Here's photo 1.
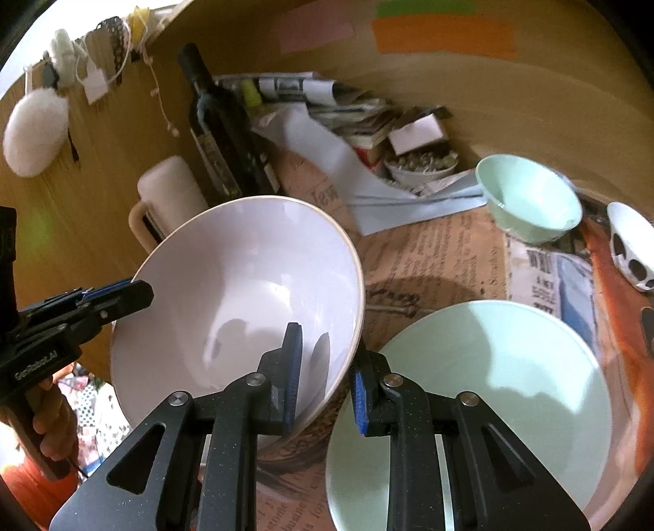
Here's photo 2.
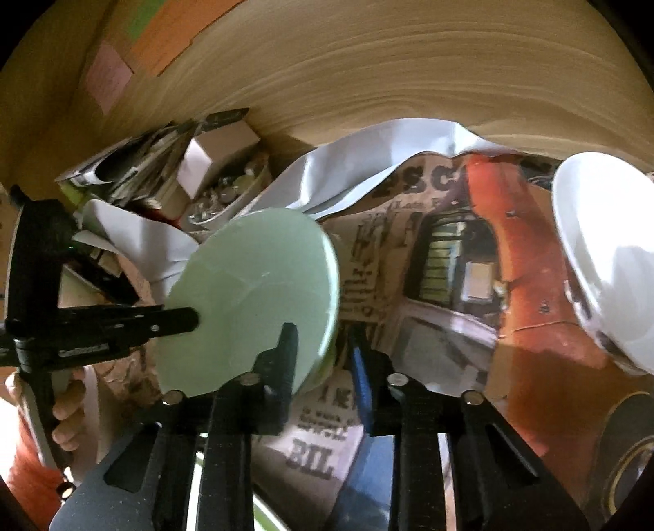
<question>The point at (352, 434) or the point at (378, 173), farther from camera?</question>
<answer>point at (378, 173)</answer>
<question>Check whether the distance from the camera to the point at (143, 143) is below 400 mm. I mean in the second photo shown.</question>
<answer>Yes.</answer>
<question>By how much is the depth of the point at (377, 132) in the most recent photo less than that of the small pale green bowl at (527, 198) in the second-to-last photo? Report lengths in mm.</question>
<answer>61</answer>
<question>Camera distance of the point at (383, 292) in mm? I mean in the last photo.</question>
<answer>154</answer>
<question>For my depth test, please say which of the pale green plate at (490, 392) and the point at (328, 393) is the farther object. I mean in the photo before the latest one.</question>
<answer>pale green plate at (490, 392)</answer>
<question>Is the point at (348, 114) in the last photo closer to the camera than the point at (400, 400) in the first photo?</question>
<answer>No.</answer>
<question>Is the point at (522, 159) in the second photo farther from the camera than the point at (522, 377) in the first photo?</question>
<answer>Yes.</answer>
